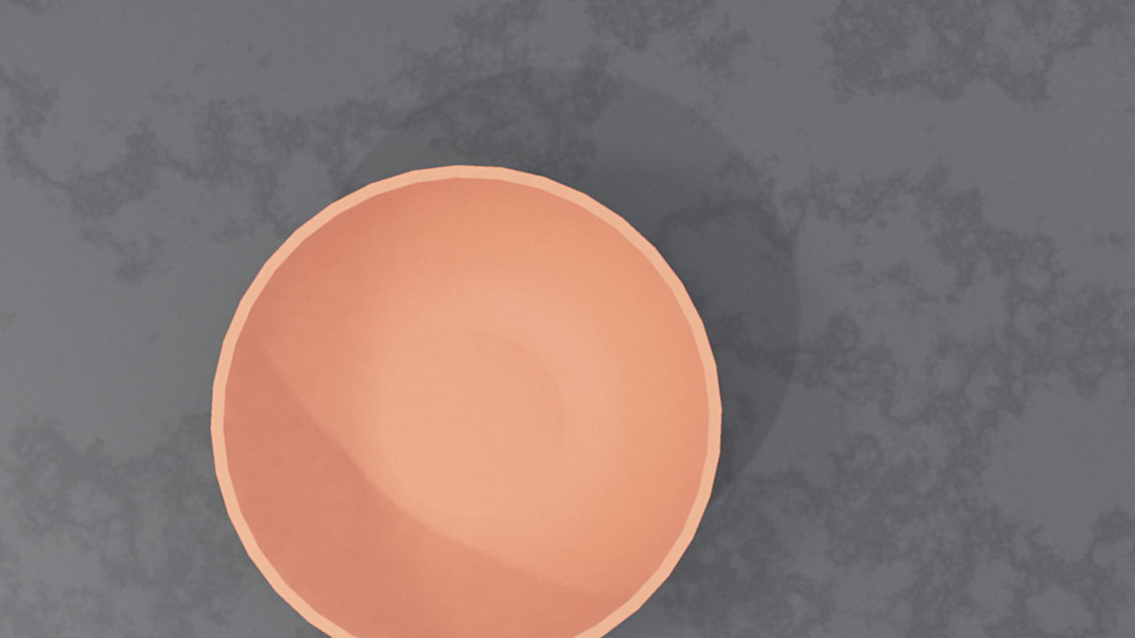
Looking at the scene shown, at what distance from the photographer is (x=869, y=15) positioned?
723 mm

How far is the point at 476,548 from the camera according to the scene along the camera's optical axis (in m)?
0.708

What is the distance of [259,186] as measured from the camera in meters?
0.719

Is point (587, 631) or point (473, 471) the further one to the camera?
point (473, 471)

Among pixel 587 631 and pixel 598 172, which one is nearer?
pixel 587 631

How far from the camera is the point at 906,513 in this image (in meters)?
0.714

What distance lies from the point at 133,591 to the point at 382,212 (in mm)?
125

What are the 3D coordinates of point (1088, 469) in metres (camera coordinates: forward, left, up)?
(0.715, -0.140, -0.040)

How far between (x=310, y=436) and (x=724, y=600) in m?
0.119

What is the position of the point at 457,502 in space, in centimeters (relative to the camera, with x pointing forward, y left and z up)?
(71.0, 2.9, -4.9)

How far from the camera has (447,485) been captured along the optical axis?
0.710 m

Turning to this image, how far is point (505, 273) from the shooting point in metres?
0.708

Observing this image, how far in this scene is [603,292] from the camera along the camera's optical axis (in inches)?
27.54

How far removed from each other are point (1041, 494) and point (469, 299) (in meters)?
0.162

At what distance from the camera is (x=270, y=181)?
720 mm

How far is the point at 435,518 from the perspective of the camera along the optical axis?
0.709 meters

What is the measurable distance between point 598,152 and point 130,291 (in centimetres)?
13.1

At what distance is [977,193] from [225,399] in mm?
210

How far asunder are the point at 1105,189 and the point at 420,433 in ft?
0.643

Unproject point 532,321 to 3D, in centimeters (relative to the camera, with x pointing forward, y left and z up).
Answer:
(71.2, 0.9, -0.1)
